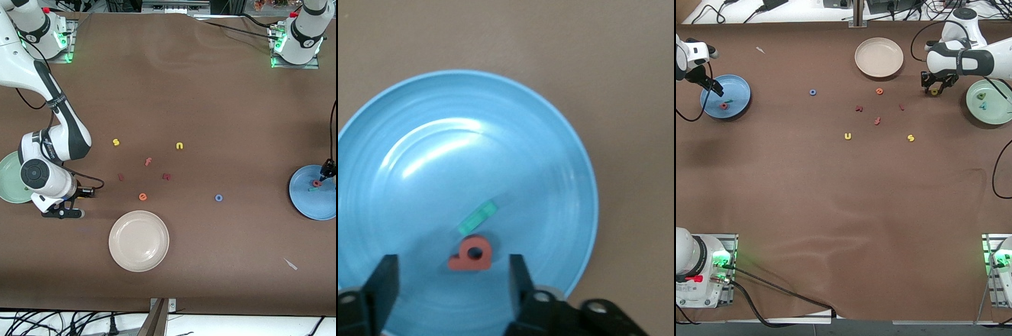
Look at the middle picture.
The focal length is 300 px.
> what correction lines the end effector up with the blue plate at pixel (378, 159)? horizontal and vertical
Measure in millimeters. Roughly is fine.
left by 60, up by 54
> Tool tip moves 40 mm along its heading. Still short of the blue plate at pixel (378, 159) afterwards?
Yes
